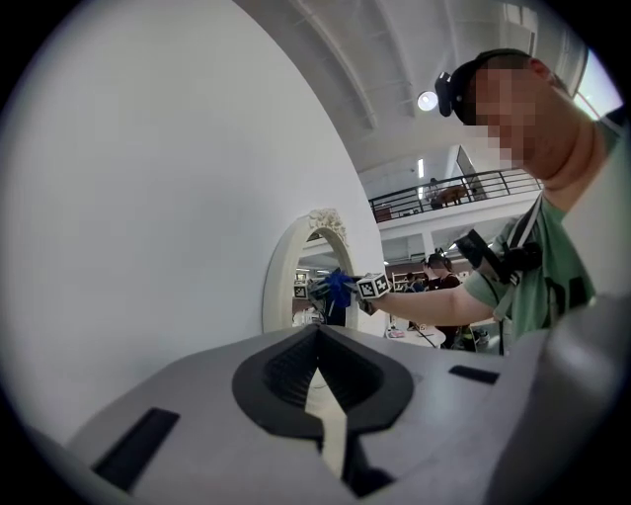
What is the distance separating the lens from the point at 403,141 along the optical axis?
3.826m

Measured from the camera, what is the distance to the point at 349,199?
40.82 inches

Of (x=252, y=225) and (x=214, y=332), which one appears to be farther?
(x=252, y=225)

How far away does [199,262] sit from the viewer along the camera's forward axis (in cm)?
22.1

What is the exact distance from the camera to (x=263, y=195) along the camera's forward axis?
367 millimetres

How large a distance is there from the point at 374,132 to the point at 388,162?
4.136 ft

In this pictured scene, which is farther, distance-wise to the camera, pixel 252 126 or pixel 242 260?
pixel 252 126

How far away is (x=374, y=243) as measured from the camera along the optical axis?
5.214 feet

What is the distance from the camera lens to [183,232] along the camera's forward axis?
0.661 feet

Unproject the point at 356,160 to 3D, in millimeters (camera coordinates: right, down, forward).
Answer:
(1523, -3384, 4864)

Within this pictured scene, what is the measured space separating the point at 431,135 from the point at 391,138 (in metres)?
1.355

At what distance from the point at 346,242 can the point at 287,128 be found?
552 millimetres

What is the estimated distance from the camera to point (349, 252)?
679 millimetres

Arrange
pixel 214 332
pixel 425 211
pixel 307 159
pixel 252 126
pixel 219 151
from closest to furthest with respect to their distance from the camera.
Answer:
pixel 214 332, pixel 219 151, pixel 252 126, pixel 307 159, pixel 425 211

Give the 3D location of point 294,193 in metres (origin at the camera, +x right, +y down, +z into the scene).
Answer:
(-0.071, -0.203, 0.487)

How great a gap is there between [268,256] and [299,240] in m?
0.092

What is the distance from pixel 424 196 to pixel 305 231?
15.482ft

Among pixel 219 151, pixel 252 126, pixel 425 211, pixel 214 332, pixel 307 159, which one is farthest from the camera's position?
pixel 425 211

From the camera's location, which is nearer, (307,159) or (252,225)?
(252,225)

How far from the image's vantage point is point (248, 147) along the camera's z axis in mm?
336

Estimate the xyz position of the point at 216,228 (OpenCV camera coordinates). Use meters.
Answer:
(-0.190, -0.045, 0.255)

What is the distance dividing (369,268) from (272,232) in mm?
1022

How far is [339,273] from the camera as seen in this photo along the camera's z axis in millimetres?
637
